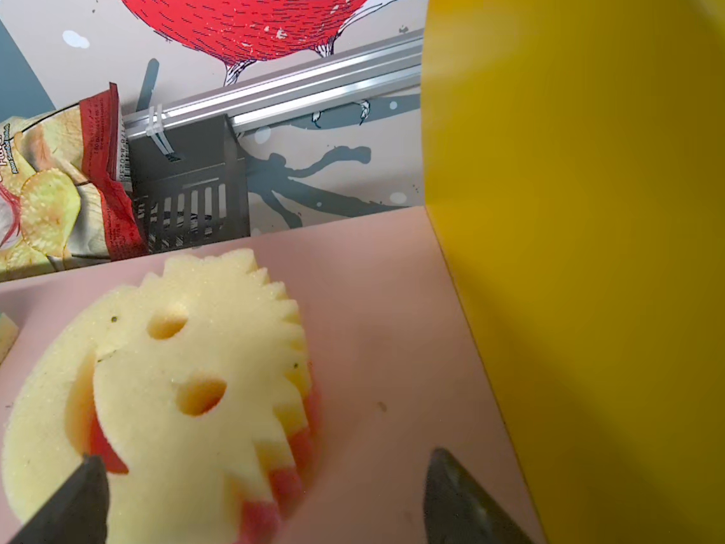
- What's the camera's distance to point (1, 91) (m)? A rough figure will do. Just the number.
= 0.35
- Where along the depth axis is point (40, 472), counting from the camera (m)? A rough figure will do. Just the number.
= 0.11
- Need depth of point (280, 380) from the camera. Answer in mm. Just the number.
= 130
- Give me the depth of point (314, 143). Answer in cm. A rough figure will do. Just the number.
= 45
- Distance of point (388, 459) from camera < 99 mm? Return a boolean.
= False
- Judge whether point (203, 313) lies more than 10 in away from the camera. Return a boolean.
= False
